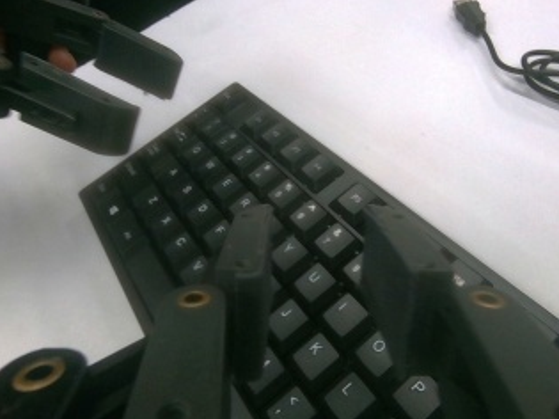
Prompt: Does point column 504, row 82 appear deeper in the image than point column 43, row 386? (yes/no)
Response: yes

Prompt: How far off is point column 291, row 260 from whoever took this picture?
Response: approximately 170 millimetres

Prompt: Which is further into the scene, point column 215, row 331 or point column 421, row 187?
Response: point column 421, row 187

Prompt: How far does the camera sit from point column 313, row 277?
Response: approximately 163 millimetres

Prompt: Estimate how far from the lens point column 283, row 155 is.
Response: approximately 208 millimetres

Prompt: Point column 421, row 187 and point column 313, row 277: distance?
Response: approximately 83 millimetres

